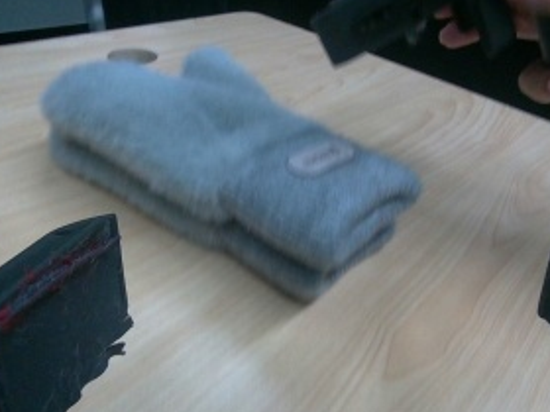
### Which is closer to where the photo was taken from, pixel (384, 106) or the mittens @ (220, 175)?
mittens @ (220, 175)

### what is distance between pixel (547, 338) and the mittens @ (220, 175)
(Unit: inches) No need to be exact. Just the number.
7

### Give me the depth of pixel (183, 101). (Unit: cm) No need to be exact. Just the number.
26

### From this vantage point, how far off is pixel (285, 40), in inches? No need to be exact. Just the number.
22

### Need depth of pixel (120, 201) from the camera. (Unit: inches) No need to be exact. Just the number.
10

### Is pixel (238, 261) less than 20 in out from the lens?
Yes

